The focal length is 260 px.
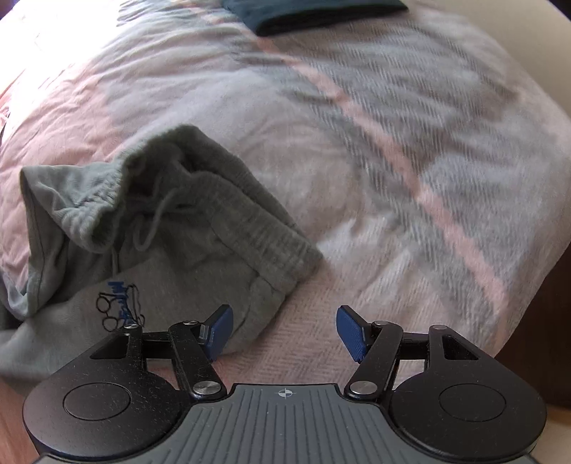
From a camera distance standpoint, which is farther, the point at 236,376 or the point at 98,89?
the point at 98,89

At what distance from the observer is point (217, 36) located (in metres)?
0.347

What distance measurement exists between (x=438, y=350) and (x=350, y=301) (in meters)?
0.159

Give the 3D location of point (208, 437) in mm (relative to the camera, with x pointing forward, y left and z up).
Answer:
(41, 15, -37)

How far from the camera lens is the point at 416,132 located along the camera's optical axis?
267 millimetres

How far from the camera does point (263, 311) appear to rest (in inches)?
9.00

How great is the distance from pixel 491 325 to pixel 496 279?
0.047 metres

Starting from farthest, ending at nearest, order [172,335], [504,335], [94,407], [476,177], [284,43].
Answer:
[284,43]
[476,177]
[504,335]
[172,335]
[94,407]

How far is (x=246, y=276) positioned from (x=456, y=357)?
0.192m

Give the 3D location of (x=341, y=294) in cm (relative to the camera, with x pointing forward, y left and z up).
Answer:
(23.0, -5.1, -4.1)

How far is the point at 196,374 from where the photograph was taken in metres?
0.063

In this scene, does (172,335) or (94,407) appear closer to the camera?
(94,407)

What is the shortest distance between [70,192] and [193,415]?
0.275m

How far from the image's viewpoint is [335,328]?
0.729ft

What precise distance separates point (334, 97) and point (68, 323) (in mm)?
406

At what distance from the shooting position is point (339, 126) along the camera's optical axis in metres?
0.279

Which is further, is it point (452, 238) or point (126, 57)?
point (126, 57)

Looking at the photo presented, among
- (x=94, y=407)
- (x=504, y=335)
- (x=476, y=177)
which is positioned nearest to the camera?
(x=94, y=407)

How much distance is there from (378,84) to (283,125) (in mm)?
150

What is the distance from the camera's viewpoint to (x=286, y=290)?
0.231 meters

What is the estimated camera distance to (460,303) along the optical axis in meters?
0.211

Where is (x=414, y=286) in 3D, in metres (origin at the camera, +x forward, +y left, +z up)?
(0.225, -0.120, -0.036)

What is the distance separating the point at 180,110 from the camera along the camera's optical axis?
1.000ft
